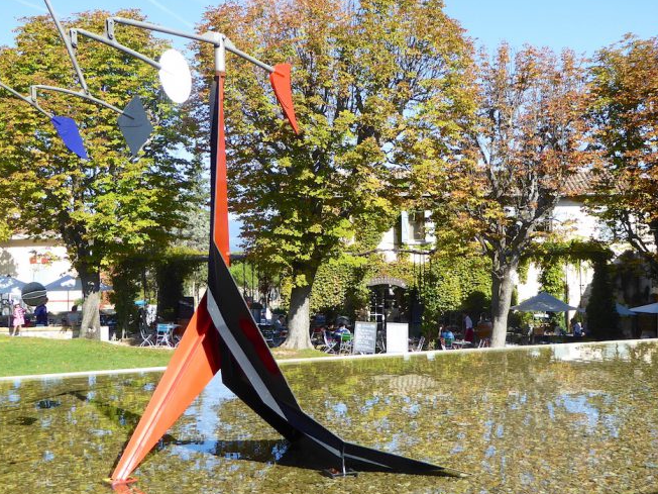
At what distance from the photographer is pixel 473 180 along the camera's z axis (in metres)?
23.8

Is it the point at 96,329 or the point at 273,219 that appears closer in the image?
the point at 273,219

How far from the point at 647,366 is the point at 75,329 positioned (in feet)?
73.4

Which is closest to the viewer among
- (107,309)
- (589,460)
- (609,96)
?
(589,460)

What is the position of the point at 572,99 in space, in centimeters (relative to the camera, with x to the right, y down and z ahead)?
(724, -438, 2347)

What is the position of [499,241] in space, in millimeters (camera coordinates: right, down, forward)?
(5233, -156, 24516)

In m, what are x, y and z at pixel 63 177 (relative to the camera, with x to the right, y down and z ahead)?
(-8.29, -2.19, 25.69)

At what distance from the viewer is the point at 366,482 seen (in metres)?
7.63

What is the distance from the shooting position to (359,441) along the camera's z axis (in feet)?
30.2

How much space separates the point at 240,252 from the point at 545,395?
56.9 ft

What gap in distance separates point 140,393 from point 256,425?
3584mm

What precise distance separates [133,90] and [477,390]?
1906 centimetres

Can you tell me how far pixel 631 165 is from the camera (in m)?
25.6

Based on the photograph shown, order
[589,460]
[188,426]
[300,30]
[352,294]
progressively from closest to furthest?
[589,460] → [188,426] → [300,30] → [352,294]

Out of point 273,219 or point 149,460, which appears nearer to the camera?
point 149,460

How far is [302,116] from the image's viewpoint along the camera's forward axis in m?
23.0

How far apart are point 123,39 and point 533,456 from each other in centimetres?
2322

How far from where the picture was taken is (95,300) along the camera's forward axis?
93.2ft

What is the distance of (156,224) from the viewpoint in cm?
2670

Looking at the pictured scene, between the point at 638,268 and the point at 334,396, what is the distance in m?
20.3

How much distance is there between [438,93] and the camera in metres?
24.1

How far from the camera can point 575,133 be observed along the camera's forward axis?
2341cm

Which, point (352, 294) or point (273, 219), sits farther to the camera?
point (352, 294)
